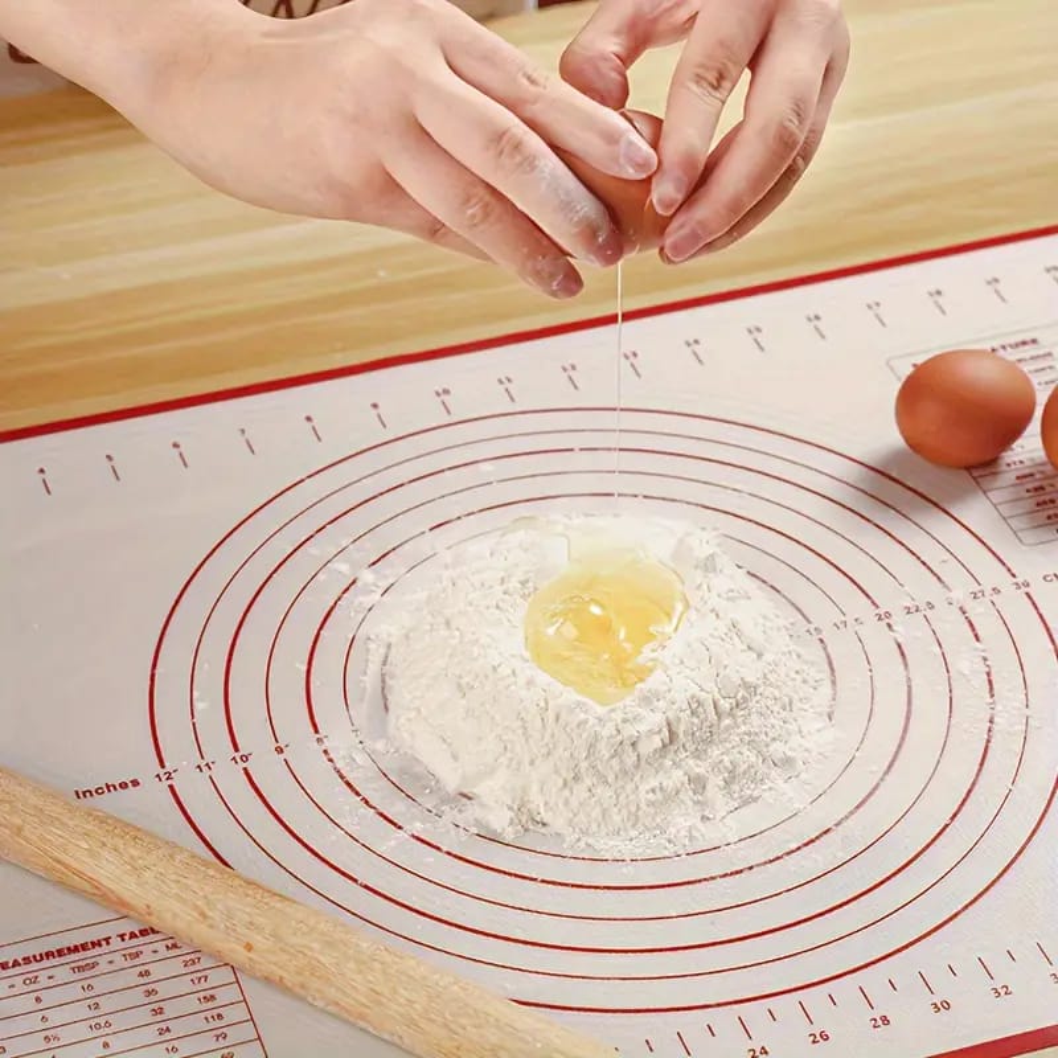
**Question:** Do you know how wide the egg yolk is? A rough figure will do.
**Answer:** ~5 cm

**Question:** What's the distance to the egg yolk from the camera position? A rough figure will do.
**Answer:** ~90 cm

